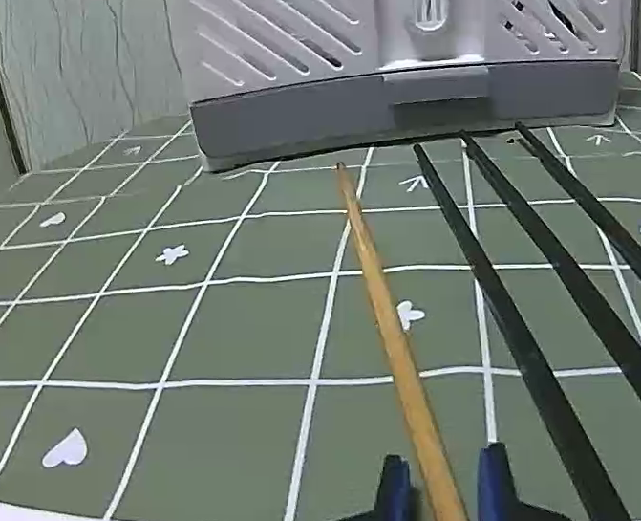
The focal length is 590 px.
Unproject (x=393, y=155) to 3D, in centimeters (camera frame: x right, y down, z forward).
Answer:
(3.6, -5.4, 29.4)

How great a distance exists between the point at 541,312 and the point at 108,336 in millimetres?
146

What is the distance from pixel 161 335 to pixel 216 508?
0.077m

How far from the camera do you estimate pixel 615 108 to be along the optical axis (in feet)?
0.998

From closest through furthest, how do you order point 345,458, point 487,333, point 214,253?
1. point 345,458
2. point 487,333
3. point 214,253

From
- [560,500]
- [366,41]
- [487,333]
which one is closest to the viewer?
[560,500]

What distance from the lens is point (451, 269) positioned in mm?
194

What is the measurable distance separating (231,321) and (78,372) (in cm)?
5.6

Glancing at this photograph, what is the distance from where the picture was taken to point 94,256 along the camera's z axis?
0.838 ft

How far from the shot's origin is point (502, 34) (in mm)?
280

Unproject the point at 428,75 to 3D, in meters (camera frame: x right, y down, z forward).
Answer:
(0.051, -0.094, 0.284)

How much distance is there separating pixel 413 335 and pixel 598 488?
0.237ft

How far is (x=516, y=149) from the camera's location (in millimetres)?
280

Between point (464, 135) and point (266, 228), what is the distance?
12.9cm

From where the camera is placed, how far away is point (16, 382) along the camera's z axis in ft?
0.610

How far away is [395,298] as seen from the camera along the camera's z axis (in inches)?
7.27

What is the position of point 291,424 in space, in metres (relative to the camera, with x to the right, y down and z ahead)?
(-0.008, 0.042, 0.149)

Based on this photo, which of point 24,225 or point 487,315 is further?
point 24,225

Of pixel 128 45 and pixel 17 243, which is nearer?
pixel 17 243

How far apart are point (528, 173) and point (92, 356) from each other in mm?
196

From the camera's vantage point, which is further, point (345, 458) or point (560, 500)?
point (345, 458)

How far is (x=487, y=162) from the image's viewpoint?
26.4cm

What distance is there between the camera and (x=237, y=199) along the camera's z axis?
274 millimetres
